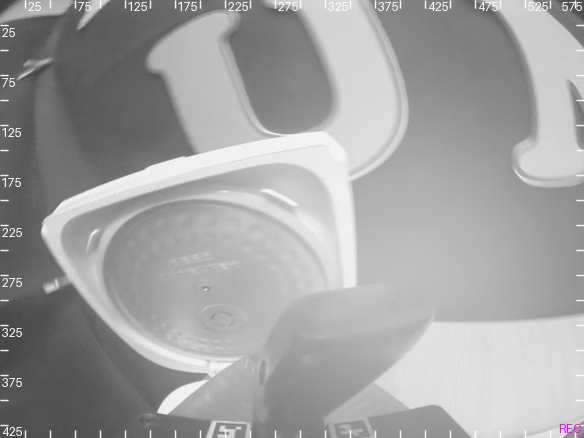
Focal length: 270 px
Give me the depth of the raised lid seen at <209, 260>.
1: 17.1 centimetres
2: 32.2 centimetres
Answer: 1
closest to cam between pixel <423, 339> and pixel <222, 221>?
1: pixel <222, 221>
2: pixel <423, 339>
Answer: 1
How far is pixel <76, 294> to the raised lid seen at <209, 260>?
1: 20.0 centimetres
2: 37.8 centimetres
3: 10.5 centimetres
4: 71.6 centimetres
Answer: 4
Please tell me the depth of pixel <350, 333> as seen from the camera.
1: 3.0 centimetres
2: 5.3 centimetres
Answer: 2
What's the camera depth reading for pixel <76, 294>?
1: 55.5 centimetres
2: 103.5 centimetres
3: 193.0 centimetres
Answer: 1
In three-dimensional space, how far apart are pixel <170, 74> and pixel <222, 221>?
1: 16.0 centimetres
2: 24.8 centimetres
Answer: 2
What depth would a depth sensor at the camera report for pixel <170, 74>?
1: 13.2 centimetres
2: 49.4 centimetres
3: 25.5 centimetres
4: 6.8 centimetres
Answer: 3
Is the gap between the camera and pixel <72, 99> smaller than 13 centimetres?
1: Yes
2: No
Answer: 2
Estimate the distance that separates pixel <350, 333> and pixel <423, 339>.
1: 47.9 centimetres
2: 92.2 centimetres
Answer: 1
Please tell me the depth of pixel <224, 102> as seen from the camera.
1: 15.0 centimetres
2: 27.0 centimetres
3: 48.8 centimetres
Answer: 2
